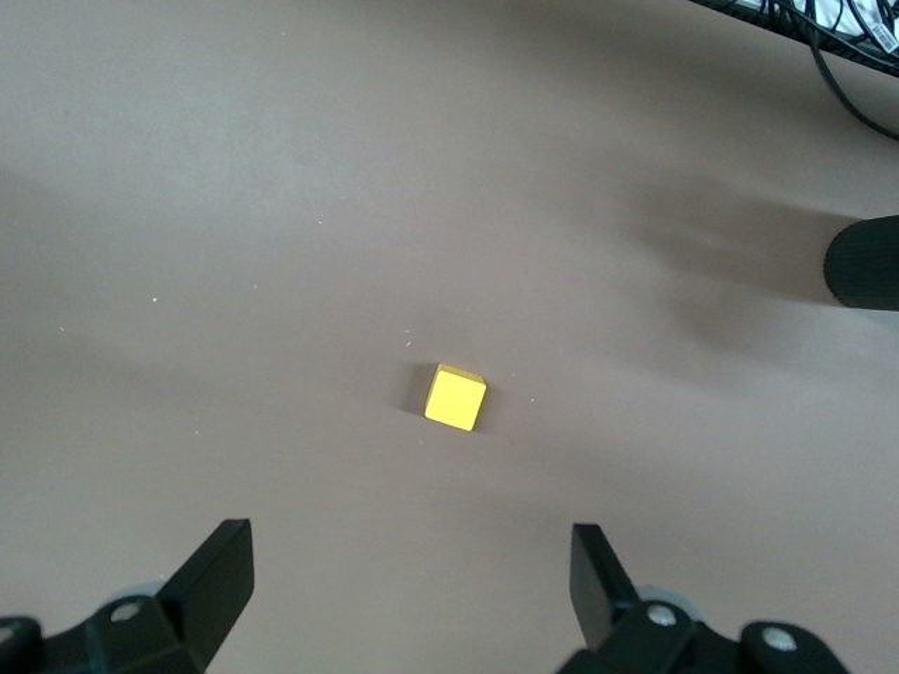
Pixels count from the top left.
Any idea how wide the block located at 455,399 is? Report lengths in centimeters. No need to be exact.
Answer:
6
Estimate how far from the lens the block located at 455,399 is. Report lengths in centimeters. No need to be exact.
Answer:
54
